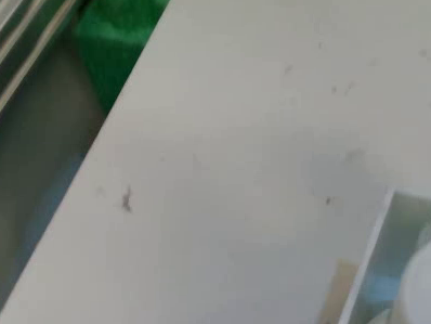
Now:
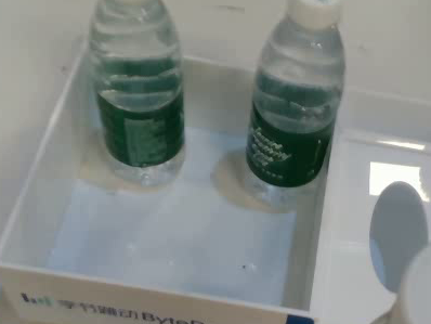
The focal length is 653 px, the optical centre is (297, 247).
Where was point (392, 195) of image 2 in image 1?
out of view
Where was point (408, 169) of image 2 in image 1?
out of view
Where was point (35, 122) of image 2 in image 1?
[287, 285]
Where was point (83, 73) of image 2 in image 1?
[382, 242]
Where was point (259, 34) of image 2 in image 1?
out of view
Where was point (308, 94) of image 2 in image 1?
out of view
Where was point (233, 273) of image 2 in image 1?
out of view
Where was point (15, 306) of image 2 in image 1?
out of view
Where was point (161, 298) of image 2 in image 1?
out of view
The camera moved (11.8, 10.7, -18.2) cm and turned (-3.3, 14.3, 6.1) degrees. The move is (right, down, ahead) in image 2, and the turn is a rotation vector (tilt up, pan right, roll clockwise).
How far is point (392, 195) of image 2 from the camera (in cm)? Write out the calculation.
Match in image 1: out of view, so can't triangulate
Depth by eye: about 45.0 cm
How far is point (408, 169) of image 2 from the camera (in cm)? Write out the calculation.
Match in image 1: out of view, so can't triangulate
Depth by eye: about 46.2 cm
